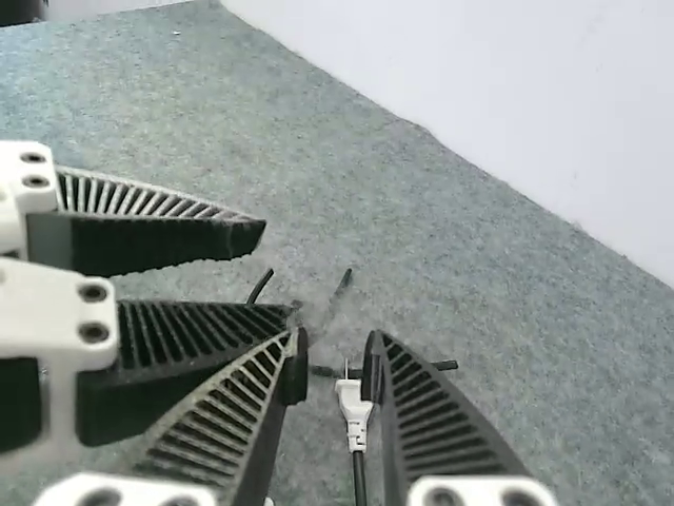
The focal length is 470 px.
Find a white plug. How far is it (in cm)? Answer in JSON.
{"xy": [356, 410], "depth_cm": 27.2}
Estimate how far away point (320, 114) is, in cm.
50.0
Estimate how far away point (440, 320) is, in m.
0.343
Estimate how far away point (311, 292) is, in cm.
33.7
